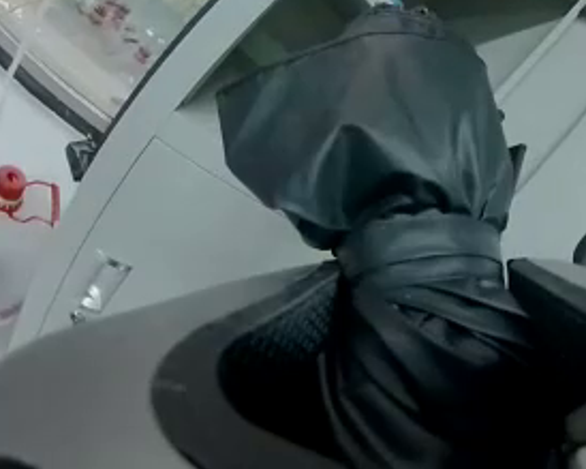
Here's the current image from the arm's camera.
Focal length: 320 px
How far away does the black folded umbrella seen at x=377, y=174 sit from the point where this was shot in m? A rough figure will do. Leave out the unit.
Answer: 0.10
whether point x=484, y=26 is farther from the viewer than point x=356, y=397
Answer: yes
Compute the depth of point x=298, y=35 in camera coordinates. (in m) A rough figure will do. Leave out the unit.
Answer: 0.59
am i right that point x=178, y=148 is further from camera than point x=582, y=253
Answer: yes
What is the depth value of point x=244, y=333 in m? A rough figure will do. Leave out the unit.
Answer: 0.09
Along the viewing direction, how far away is point x=475, y=157 in m? A rough figure will do. Leave out the unit.
Answer: 0.10
how far is it the black folded umbrella seen at x=377, y=174 to point x=356, y=397
(in m) A rough figure will do. Leave out the unit.
Answer: 0.07
